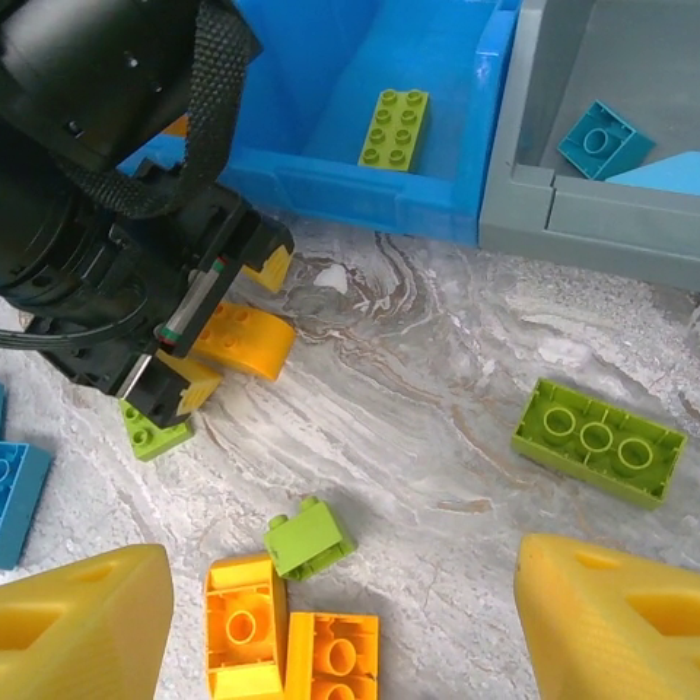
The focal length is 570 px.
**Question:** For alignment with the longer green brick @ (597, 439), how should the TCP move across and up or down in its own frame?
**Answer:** Right by 11cm, down by 7cm.

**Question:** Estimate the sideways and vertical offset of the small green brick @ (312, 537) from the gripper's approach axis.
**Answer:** Left by 1cm, down by 10cm.

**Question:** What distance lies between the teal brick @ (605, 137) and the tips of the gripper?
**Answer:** 30cm.

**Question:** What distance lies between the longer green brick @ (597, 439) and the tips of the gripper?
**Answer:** 19cm.

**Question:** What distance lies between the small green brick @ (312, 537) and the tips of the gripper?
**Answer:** 15cm.

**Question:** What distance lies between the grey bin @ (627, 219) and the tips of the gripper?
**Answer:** 22cm.

